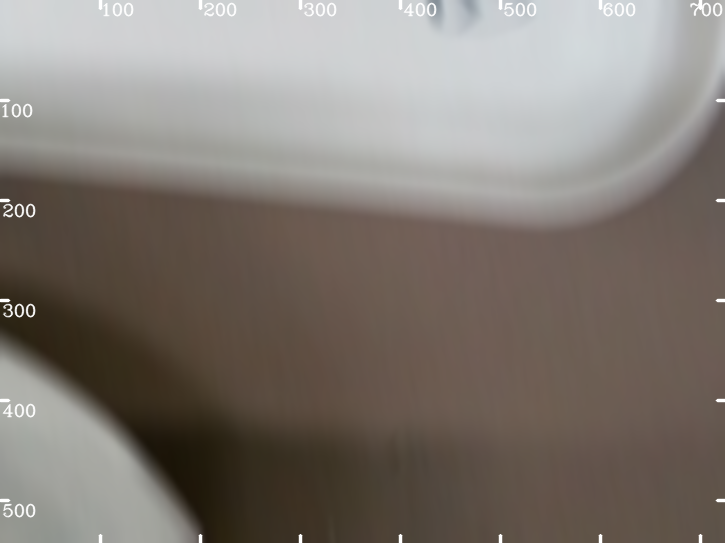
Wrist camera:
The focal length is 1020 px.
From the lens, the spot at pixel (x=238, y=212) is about 212 mm away.
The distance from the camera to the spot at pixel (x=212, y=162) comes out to 202 mm.
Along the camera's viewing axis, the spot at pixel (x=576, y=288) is 218 mm out.
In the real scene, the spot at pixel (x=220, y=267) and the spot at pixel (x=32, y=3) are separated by 67 mm, point to point.
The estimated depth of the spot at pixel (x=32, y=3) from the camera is 198 mm.
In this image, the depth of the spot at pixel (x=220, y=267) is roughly 215 mm.
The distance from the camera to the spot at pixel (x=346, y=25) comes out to 202 mm.
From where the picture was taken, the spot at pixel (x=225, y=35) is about 201 mm away.
